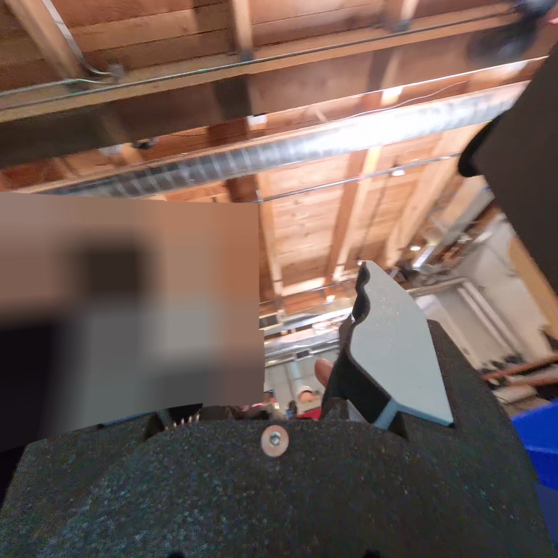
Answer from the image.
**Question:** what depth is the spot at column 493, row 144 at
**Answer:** 0.50 m

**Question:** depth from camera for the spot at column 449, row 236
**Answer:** 3.81 m

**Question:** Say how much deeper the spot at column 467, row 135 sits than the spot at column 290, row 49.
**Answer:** 0.99 m

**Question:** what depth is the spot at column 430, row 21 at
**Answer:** 1.97 m

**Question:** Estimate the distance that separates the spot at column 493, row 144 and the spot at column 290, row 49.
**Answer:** 2.02 m

